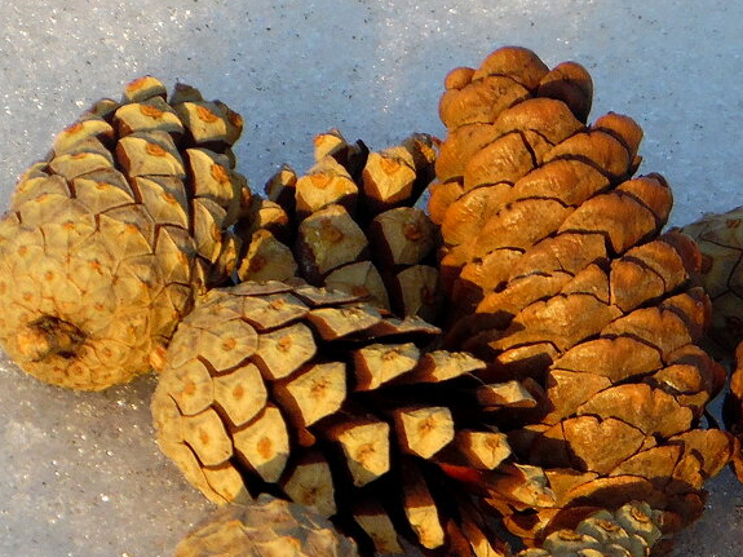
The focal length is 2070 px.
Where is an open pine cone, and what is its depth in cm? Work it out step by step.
Pixel: (574, 292)
Edge pixels: (491, 56), (666, 527)
Span in the image = sqrt((666 - 491)^2 + (527 - 56)^2) = 502 px
Actual span ≈ 7.5 cm
Distance = focal length * actual span / span in the image = 2070 * 7.5 / 502 = 30.9 cm
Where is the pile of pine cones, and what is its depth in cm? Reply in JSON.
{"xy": [571, 428], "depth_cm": 30.2}
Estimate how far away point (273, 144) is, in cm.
37.1
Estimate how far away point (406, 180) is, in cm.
32.4
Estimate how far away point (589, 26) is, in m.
0.399
